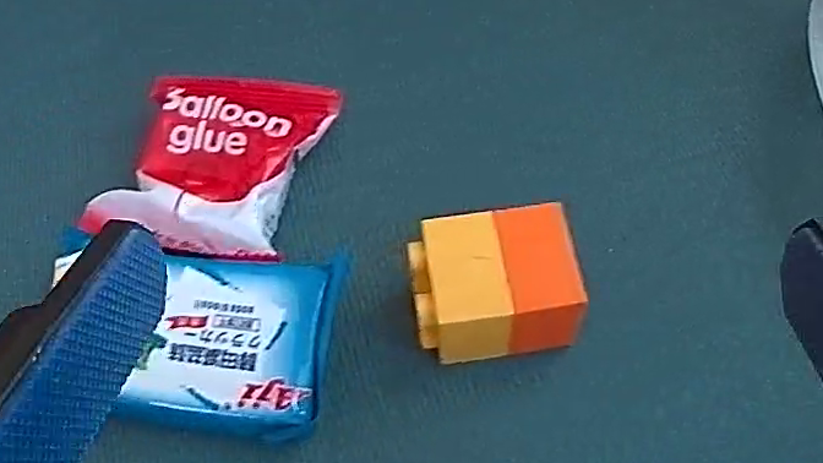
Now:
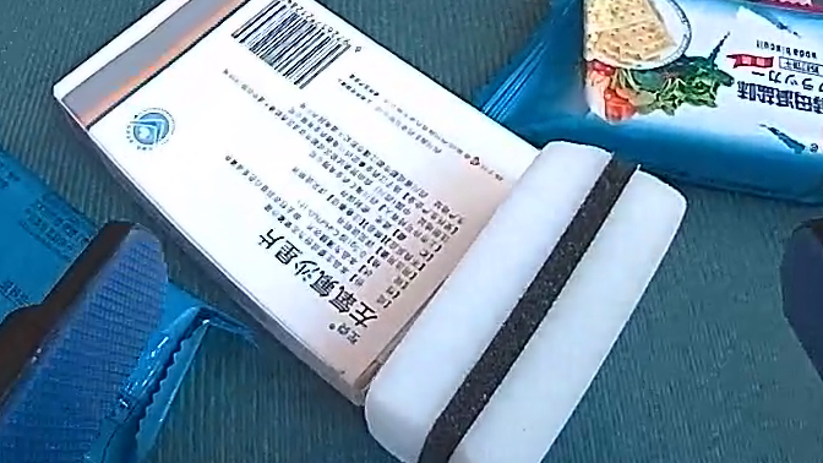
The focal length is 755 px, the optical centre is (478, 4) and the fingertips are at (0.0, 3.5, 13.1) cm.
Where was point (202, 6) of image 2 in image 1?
out of view
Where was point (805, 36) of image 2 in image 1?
[246, 290]
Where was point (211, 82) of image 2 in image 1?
out of view
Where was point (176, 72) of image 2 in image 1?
out of view
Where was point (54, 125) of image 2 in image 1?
out of view
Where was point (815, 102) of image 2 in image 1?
[241, 358]
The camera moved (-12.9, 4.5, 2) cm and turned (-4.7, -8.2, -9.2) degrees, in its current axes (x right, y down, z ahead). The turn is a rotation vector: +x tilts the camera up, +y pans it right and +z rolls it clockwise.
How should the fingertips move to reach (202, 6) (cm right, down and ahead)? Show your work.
In image 1: out of view, so can't triangulate
Depth by eye ≈ 18.0 cm
Right of the camera ≈ -6.9 cm
Down from the camera ≈ 0.1 cm
Offset = (right, down, depth) - fingertips = (-6.9, 0.1, 18.0) - (0.0, 3.5, 13.1) = (-6.9, -3.4, 4.9) cm
Between the fingers? no
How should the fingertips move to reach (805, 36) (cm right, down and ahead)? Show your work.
In image 1: (246, 290)
Lens distortion: too large to triangulate
Depth by eye ≈ 18.1 cm
Right of the camera ≈ 8.4 cm
Down from the camera ≈ 0.8 cm
Offset = (right, down, depth) - fingertips = (8.4, 0.8, 18.1) - (0.0, 3.5, 13.1) = (8.4, -2.7, 5.0) cm
Between the fingers? no
